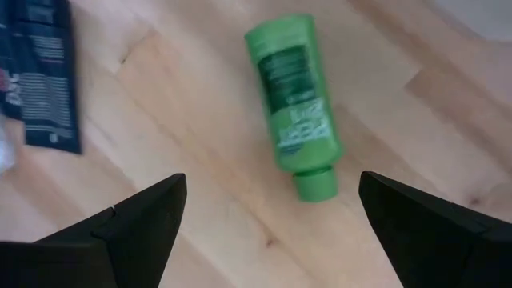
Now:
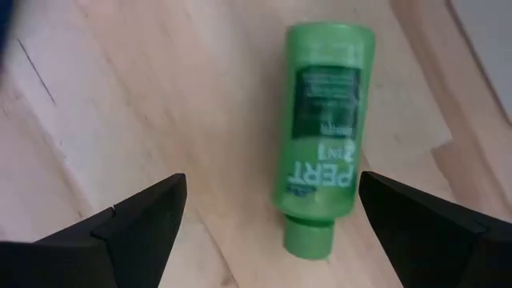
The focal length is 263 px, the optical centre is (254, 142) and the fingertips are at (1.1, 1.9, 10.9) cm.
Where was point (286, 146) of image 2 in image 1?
[270, 121]
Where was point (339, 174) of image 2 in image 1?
[316, 128]
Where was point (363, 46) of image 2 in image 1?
[304, 26]
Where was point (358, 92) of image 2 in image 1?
[307, 62]
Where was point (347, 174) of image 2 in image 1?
[322, 126]
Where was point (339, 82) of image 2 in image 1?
[290, 60]
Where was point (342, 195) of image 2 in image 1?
[327, 142]
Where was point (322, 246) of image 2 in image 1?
[328, 187]
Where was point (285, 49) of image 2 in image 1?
[248, 51]
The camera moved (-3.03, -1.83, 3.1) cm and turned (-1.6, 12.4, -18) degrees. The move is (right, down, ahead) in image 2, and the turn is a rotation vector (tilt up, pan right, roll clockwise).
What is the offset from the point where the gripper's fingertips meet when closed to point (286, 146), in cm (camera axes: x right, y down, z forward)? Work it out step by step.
Same point in image 1: (270, 121)
Lens distortion: small
Corrected for the turn = (270, 121) rotated by (1.6, -12.4, 18) degrees = (221, 111)
Shift in x = 221 − 286 = -65 px
Pixels from centre = 221 − 254 = -33 px
Depth = (focal length × move right − pixels from centre × move ahead) ÷ shift = (263 × (-3.03) − (-33) × 3.1) ÷ (-65) = (-796.89 − (-102.3)) ÷ (-65) = -694.59 ÷ (-65) = 10.7 cm
Right of the camera = (x − centre x) × depth ÷ focal length = (286 − 254) × 10.7 ÷ 263 = 1.3 cm
Down from the camera = (y − centre y) × depth ÷ focal length = (146 − 142) × 10.7 ÷ 263 = 0.2 cm
From the fingertips = (right, down, depth) − fingertips = (1.3, 0.2, 10.7) − (1.1, 1.9, 10.9) = (0.2, -1.7, -0.2) cm
Would the fingertips close on that exact spot? maybe
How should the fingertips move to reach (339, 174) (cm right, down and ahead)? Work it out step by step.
Same point in image 1: (316, 128)
Lens distortion: small
Corrected for the turn = (316, 128) rotated by (1.6, -12.4, 18) degrees = (261, 132)
Shift in x = 261 − 339 = -78 px
Pixels from centre = 261 − 254 = 7 px
Depth = (focal length × move right − pixels from centre × move ahead) ÷ shift = (263 × (-3.03) − 7 × 3.1) ÷ (-78) = (-796.89 − 21.7) ÷ (-78) = -818.59 ÷ (-78) = 10.5 cm
Right of the camera = (x − centre x) × depth ÷ focal length = (339 − 254) × 10.5 ÷ 263 = 3.4 cm
Down from the camera = (y − centre y) × depth ÷ focal length = (174 − 142) × 10.5 ÷ 263 = 1.3 cm
From the fingertips = (right, down, depth) − fingertips = (3.4, 1.3, 10.5) − (1.1, 1.9, 10.9) = (2.3, -0.6, -0.4) cm
Would the fingertips close on that exact spot? maybe
